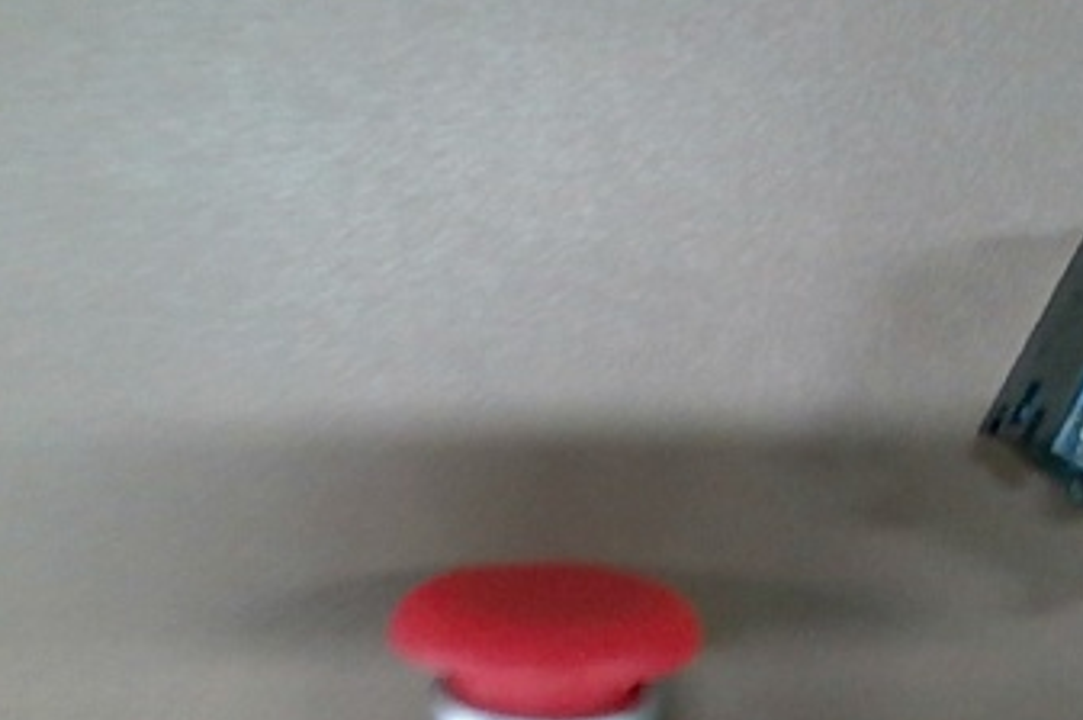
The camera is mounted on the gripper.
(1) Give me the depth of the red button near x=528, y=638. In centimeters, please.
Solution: The camera is 15.3 centimeters from the red button near x=528, y=638.
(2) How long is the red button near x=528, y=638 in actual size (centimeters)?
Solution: Estimated 3.8 centimeters.
